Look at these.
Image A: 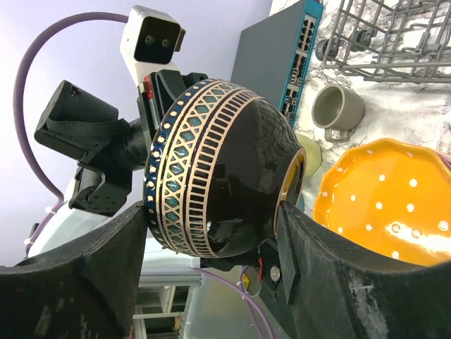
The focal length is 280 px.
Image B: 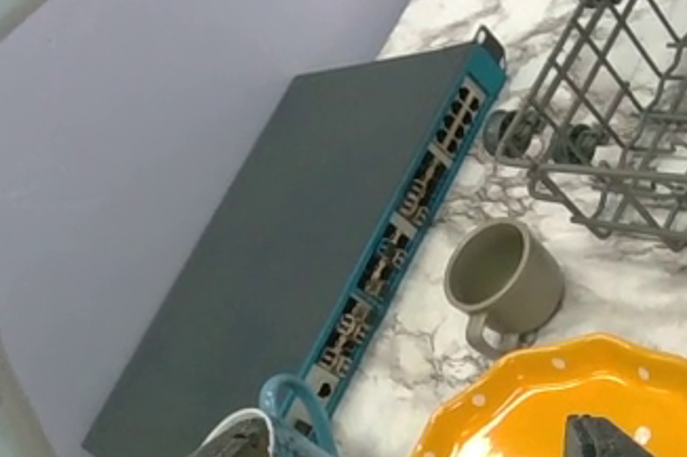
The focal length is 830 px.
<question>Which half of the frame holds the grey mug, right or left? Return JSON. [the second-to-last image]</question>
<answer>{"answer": "right"}</answer>
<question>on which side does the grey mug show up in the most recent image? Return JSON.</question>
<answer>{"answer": "right"}</answer>
